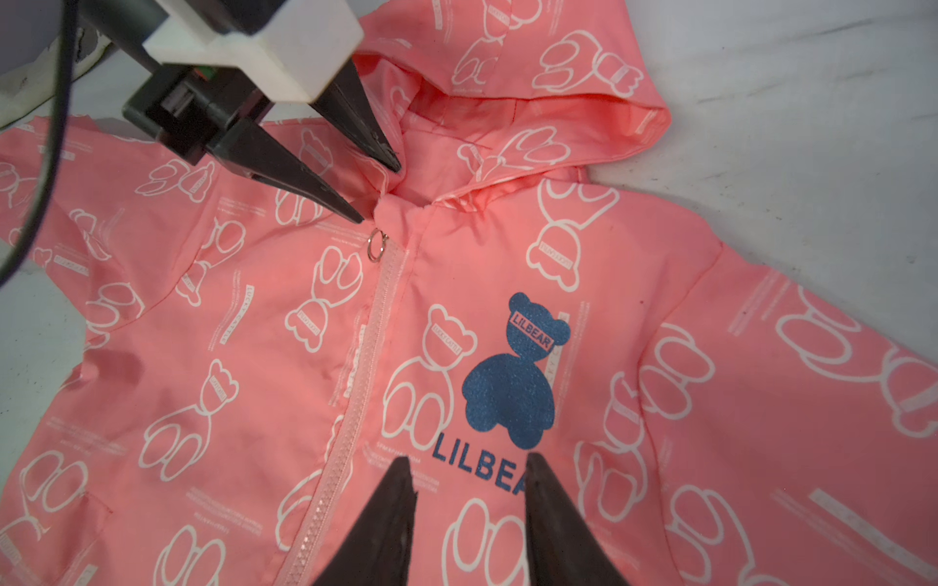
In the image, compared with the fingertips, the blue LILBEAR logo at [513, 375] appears higher.
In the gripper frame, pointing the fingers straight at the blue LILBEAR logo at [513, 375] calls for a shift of 2.5 centimetres right and 2.7 centimetres down.
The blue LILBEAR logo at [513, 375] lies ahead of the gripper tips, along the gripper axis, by 7.4 centimetres.
